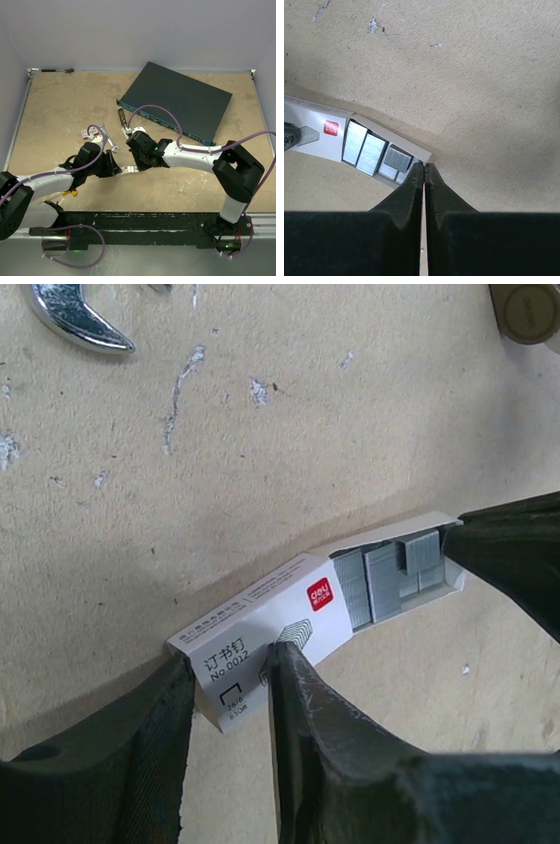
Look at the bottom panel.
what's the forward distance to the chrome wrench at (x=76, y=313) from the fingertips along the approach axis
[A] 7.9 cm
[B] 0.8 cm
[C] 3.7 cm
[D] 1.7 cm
[C]

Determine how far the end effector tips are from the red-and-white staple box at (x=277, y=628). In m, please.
0.014 m

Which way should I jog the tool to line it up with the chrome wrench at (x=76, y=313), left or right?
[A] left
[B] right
[A]

